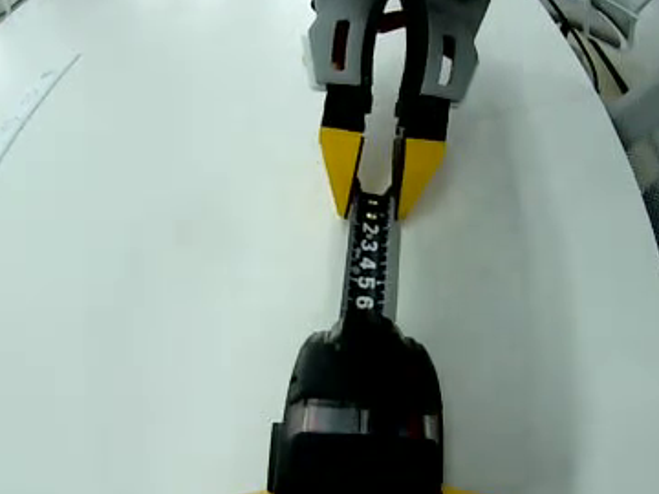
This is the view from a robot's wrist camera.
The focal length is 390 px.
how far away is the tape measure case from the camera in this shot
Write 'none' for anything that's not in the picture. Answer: About 3.2 inches.
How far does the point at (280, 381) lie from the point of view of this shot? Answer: About 6.9 inches.
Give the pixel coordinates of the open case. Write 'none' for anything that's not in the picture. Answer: none
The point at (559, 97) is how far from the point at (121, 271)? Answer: About 15.0 inches.
